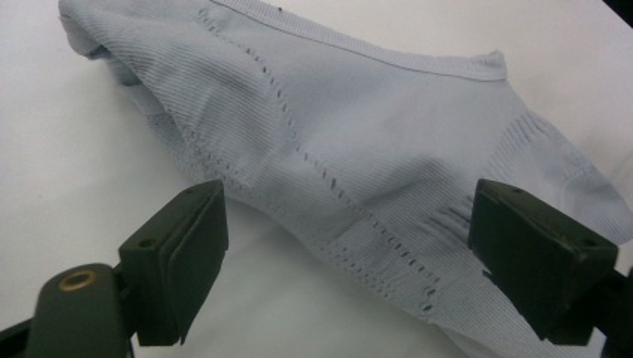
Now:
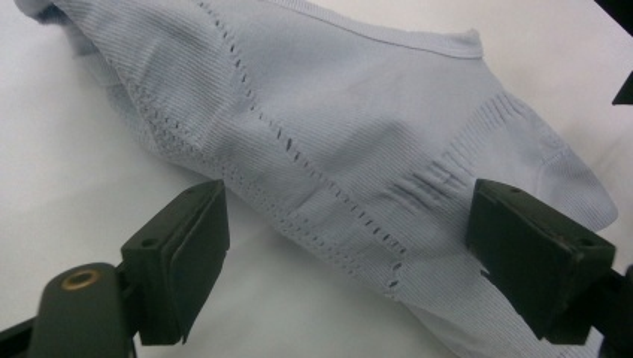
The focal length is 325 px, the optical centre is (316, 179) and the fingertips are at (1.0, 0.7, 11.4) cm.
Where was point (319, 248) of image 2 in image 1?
[356, 274]
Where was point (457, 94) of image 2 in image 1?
[485, 119]
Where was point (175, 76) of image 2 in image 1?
[226, 121]
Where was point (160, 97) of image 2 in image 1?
[213, 141]
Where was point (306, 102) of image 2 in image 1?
[346, 138]
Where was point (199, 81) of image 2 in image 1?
[248, 124]
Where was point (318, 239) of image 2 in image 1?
[356, 265]
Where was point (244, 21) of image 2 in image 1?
[287, 64]
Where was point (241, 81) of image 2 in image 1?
[287, 124]
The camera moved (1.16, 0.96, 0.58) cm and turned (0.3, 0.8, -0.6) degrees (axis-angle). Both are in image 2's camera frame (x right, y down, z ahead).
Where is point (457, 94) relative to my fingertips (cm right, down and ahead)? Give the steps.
Match in image 1: (485, 119)
Lens distortion: small
With the camera's turn undone = (485, 119) rotated by (-0.3, -0.8, 0.6) degrees = (480, 123)
Shift in y = 123 − 94 = 29 px
Pixels from centre = 123 − 179 = -56 px
Depth = (focal length × move down − pixels from centre × move ahead) ÷ shift = (325 × 0.96 − (-56) × 0.58) ÷ 29 = (312 − (-32.48)) ÷ 29 = 344.48 ÷ 29 = 11.9 cm
Right of the camera = (x − centre x) × depth ÷ focal length = (457 − 316) × 11.9 ÷ 325 = 5.2 cm
Down from the camera = (y − centre y) × depth ÷ focal length = (94 − 179) × 11.9 ÷ 325 = -3.1 cm
From the fingertips = (right, down, depth) − fingertips = (5.2, -3.1, 11.9) − (1.0, 0.7, 11.4) = (4.2, -3.8, 0.5) cm
Between the fingers? no
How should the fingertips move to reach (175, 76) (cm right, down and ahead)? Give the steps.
Match in image 1: (226, 121)
Lens distortion: small
With the camera's turn undone = (226, 121) rotated by (-0.3, -0.8, 0.6) degrees = (222, 122)
Shift in x = 222 − 175 = 47 px
Pixels from centre = 222 − 316 = -94 px
Depth = (focal length × move right − pixels from centre × move ahead) ÷ shift = (325 × 1.16 − (-94) × 0.58) ÷ 47 = (377 − (-54.52)) ÷ 47 = 431.52 ÷ 47 = 9.2 cm
Right of the camera = (x − centre x) × depth ÷ focal length = (175 − 316) × 9.2 ÷ 325 = -4.0 cm
Down from the camera = (y − centre y) × depth ÷ focal length = (76 − 179) × 9.2 ÷ 325 = -2.9 cm
From the fingertips = (right, down, depth) − fingertips = (-4.0, -2.9, 9.2) − (1.0, 0.7, 11.4) = (-5.0, -3.6, -2.2) cm
Between the fingers? no
